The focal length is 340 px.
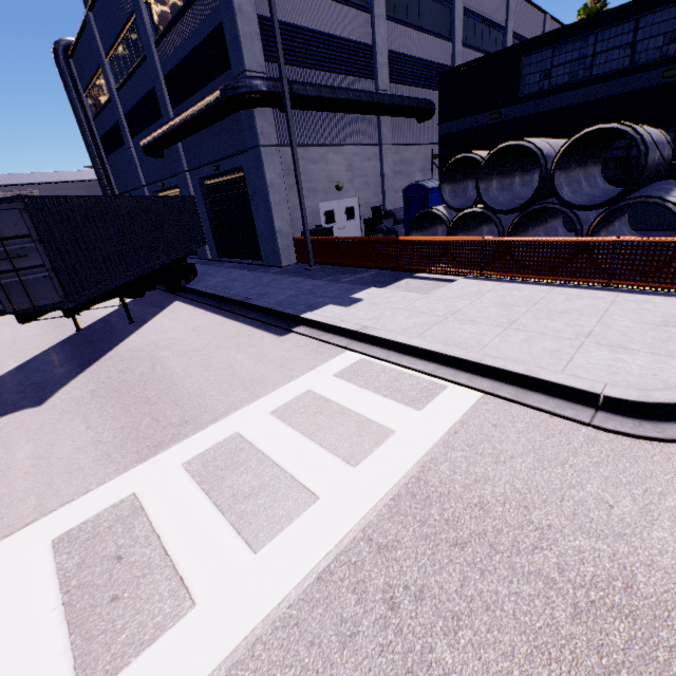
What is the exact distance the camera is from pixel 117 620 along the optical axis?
2836mm

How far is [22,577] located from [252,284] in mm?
10419

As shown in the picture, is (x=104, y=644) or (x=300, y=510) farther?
(x=300, y=510)

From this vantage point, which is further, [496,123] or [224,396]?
[496,123]

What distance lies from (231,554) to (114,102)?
3055cm

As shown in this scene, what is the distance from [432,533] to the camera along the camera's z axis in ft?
10.5

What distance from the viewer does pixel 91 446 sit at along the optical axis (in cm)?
511

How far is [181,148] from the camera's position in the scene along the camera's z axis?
751 inches

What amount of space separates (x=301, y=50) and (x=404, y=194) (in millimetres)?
7505

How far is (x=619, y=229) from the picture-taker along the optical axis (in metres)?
11.7

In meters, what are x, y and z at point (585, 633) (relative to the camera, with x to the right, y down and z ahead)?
(1.75, 2.09, 2.39)

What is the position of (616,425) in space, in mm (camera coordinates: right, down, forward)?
(3384, 1059, 4109)

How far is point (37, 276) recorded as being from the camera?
24.3 feet

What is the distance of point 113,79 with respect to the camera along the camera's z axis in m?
22.6

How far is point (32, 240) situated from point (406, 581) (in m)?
9.31

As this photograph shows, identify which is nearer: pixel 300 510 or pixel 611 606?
pixel 611 606

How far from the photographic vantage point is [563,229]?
13984 millimetres

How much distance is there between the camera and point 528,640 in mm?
2393

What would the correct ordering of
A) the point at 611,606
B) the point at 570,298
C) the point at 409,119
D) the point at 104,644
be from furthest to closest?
the point at 409,119 > the point at 570,298 > the point at 104,644 > the point at 611,606

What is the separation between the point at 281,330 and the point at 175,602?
6301 millimetres

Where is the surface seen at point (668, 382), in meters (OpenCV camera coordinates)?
(4.32, 0.59, 4.42)

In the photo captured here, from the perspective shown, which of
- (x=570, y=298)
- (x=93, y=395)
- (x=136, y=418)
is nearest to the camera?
(x=136, y=418)

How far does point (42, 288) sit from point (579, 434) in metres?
10.3
